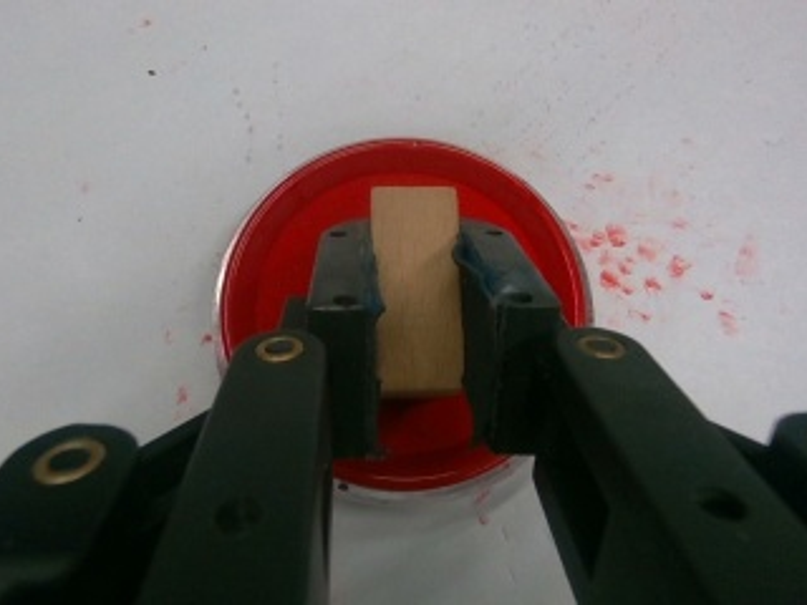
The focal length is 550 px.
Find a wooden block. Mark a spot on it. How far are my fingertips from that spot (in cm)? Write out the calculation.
Where the fingertips would meet: at (407, 279), depth ≈ 10.8 cm
Wooden block: at (414, 210), depth ≈ 10.2 cm
Forward = object depth − fingertip depth = 10.2 − 10.8 = -0.6 cm
Right of the fingertips ≈ 0.1 cm
Down from the fingertips ≈ -1.3 cm
Straight-line distance = √(forward² + right² + down²) = √((-0.6)² + 0.1² + (-1.3)²) = 1.4 cm
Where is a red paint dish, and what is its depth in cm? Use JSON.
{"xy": [319, 197], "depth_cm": 12.3}
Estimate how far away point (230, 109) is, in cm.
14.3
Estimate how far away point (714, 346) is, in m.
0.127
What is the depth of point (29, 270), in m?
0.131
